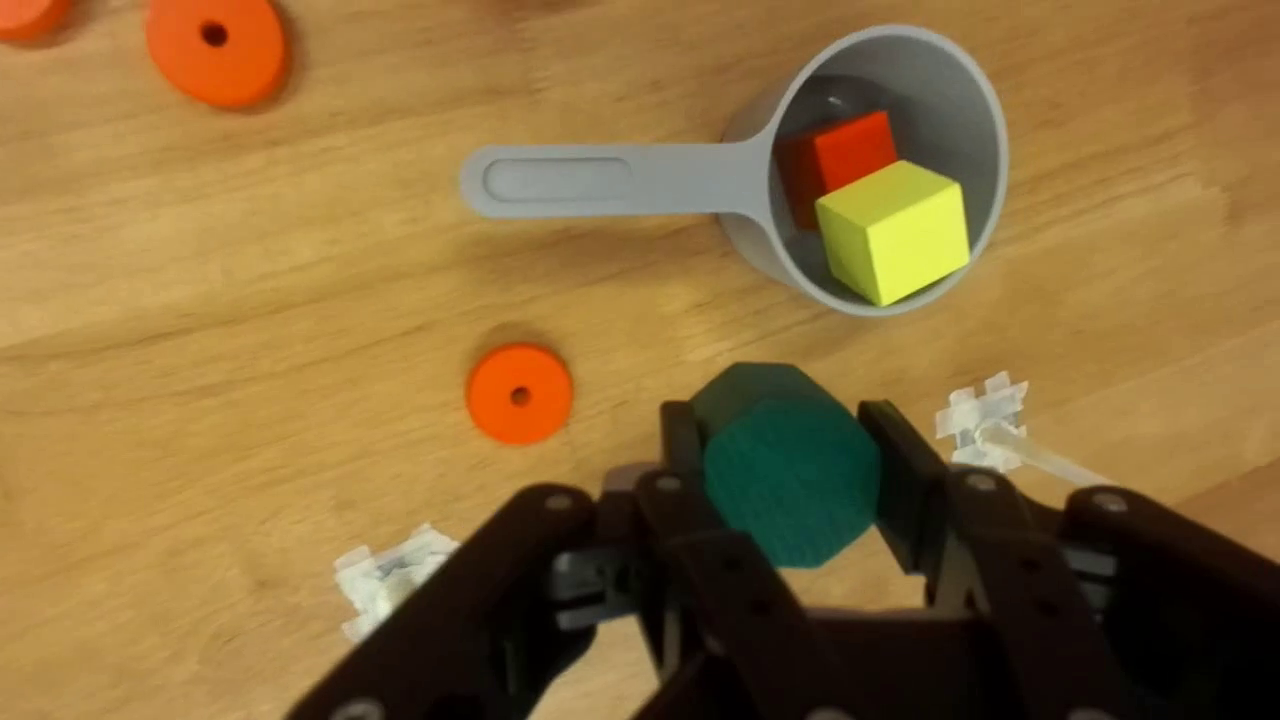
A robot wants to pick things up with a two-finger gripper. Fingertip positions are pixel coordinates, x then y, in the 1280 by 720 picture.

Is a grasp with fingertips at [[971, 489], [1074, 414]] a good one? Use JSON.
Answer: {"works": true}

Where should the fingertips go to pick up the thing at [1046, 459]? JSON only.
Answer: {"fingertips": [[1017, 483], [1026, 417]]}

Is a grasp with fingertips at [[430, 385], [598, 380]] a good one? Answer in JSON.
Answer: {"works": true}

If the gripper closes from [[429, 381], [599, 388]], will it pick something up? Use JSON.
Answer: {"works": true}

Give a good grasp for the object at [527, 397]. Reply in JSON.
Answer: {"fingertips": [[441, 424], [593, 355]]}

